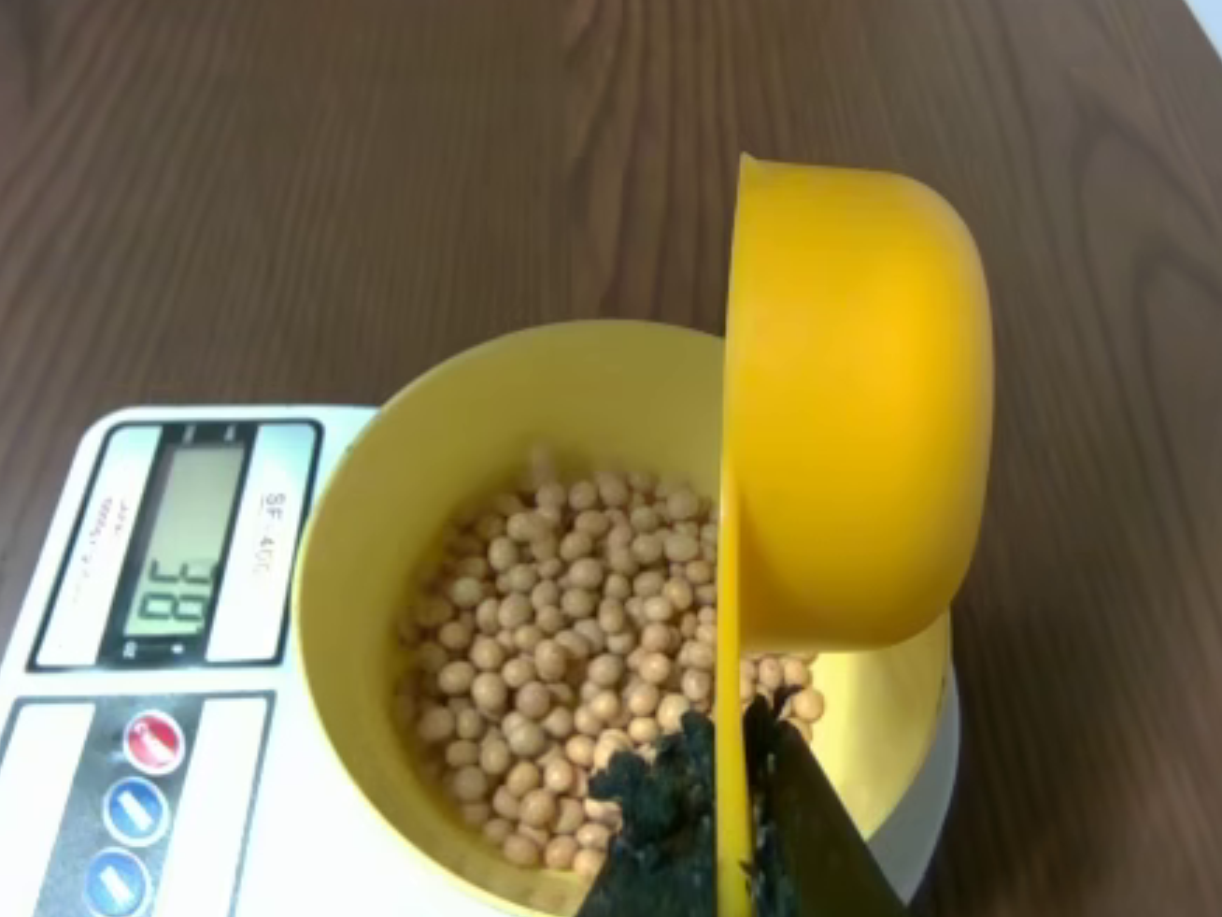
For which would a laser rangefinder at the camera measure a longer light flight time: the yellow scoop near column 859, row 318 or the display near column 186, row 542?

the display

Splitting the image down the middle and listing items per half, on which half's list, right or left, does the yellow scoop near column 859, row 318 not appear?

left

Sliding the display near column 186, row 542 toward the yellow scoop near column 859, row 318? Push it left or right, as the camera sees it?

right

Trimming the image from the bottom edge upward, which of the yellow scoop near column 859, row 318 or the display near column 186, row 542 stays visible longer?

the yellow scoop

